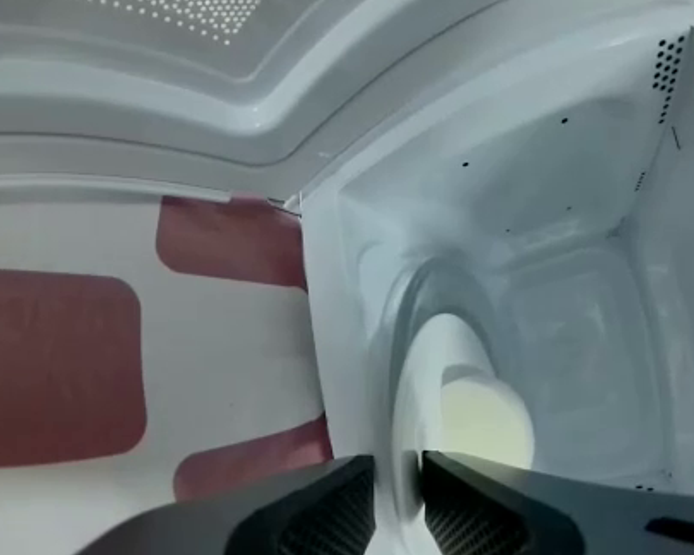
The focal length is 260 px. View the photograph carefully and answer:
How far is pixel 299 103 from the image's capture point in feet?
0.29

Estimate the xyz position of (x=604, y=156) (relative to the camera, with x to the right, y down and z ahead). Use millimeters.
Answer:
(166, -92, 120)

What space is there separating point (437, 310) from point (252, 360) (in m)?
0.11

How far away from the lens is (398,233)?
0.536 feet

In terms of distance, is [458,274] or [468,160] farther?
[458,274]

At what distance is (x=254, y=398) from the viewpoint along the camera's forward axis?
11.4 centimetres

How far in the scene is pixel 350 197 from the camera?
137 millimetres

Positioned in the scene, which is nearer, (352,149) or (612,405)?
(352,149)

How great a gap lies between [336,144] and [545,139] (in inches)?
4.82

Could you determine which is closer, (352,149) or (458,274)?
(352,149)

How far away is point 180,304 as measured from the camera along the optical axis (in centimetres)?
11.0

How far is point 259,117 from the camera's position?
95 mm

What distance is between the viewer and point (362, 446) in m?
0.10

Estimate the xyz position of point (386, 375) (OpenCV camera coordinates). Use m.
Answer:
(0.018, 0.046, 0.115)

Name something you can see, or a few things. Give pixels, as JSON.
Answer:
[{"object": "white plate", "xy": [430, 393]}]

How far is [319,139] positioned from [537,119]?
96mm

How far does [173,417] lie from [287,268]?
9.8 cm

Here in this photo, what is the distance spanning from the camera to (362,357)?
0.11m
